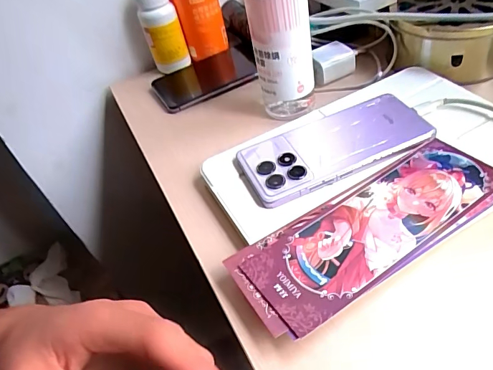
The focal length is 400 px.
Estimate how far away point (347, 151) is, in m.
0.329
